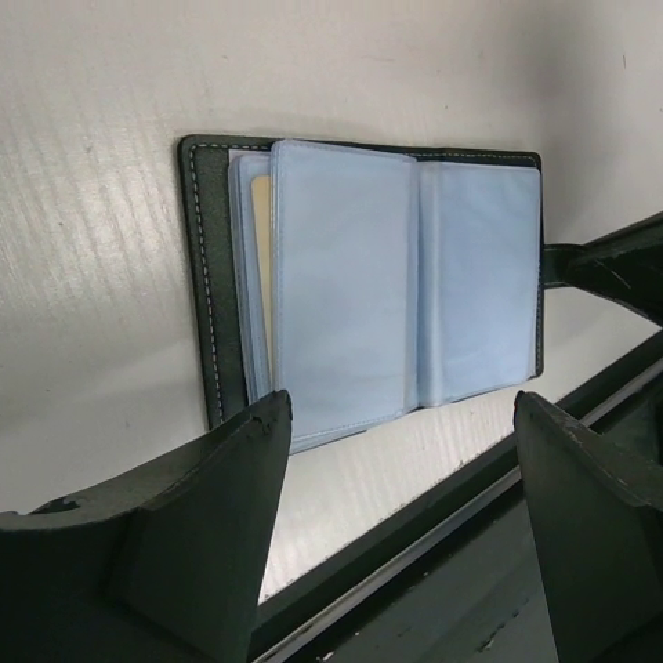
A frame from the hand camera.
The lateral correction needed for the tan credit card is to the left.
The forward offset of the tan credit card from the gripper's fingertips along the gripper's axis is 5.1 cm.
